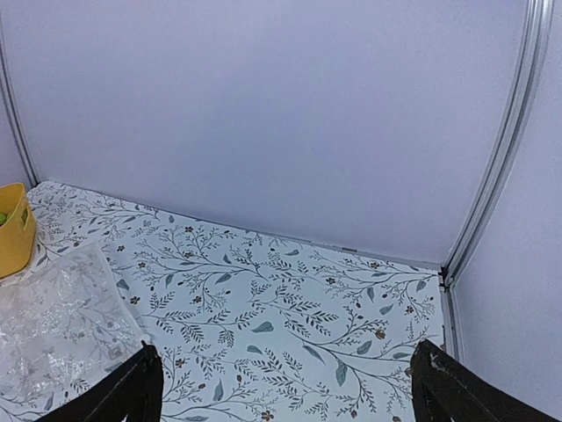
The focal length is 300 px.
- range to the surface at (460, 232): 19.1 in
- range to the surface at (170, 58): 17.8 in
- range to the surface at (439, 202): 18.5 in
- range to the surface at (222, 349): 14.9 in
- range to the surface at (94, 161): 25.2 in
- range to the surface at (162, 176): 23.6 in
